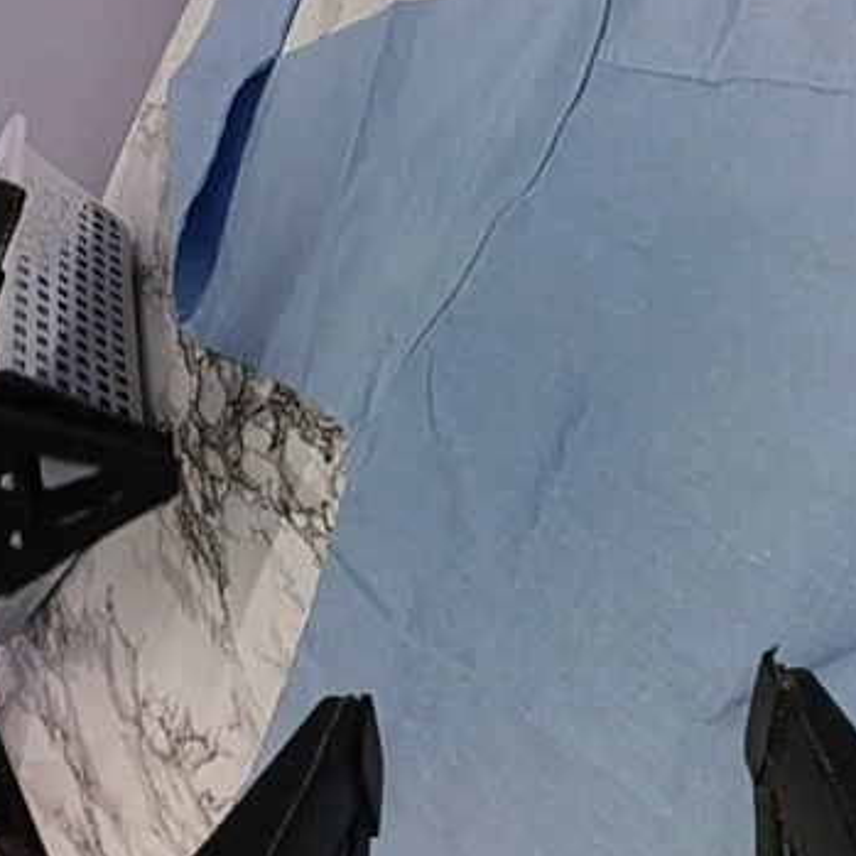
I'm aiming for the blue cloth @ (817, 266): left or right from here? Right.
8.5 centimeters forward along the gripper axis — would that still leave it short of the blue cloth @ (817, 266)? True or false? True.
